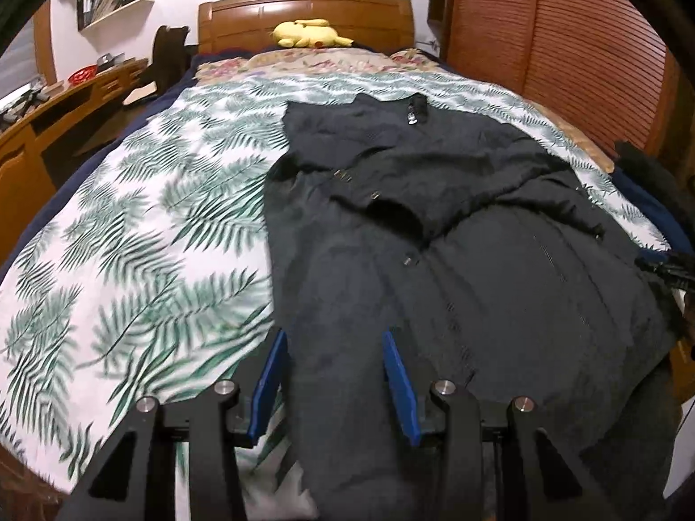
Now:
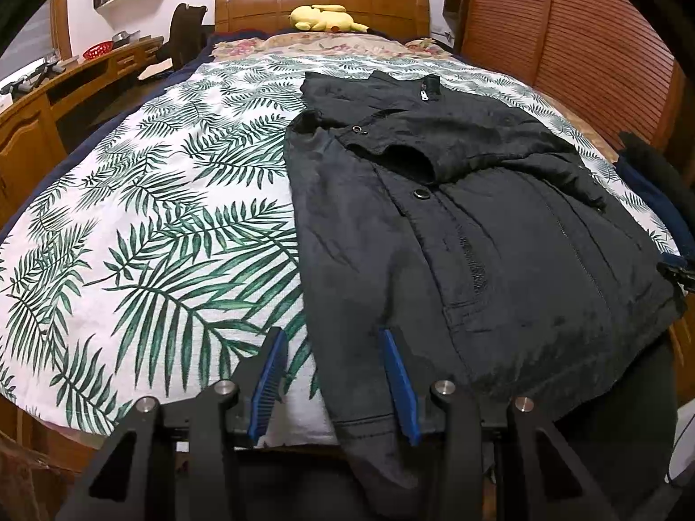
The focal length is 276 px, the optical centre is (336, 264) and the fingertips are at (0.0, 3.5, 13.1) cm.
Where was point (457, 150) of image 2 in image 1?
[447, 197]
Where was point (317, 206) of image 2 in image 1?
[297, 282]
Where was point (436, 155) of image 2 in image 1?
[424, 209]
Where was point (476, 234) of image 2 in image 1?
[467, 308]
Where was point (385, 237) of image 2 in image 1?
[369, 325]
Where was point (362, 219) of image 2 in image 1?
[345, 301]
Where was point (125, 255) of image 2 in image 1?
[109, 339]
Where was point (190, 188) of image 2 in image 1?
[168, 253]
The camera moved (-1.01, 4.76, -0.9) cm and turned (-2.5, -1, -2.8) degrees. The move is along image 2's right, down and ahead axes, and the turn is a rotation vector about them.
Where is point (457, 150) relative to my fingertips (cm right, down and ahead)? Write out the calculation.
Same point in image 1: (447, 197)
Lens distortion: too large to triangulate
Depth ~ 24.6 cm
Right of the camera ~ 12.5 cm
Down from the camera ~ -11.8 cm
Offset = (right, down, depth) - fingertips = (12.5, -11.8, 24.6) - (0.0, 3.5, 13.1) = (12.5, -15.3, 11.5) cm
Between the fingers? no
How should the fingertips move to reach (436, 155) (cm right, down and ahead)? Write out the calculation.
Same point in image 1: (424, 209)
Lens distortion: too large to triangulate
Depth ~ 22.9 cm
Right of the camera ~ 9.3 cm
Down from the camera ~ -10.1 cm
Offset = (right, down, depth) - fingertips = (9.3, -10.1, 22.9) - (0.0, 3.5, 13.1) = (9.3, -13.6, 9.8) cm
Between the fingers? no
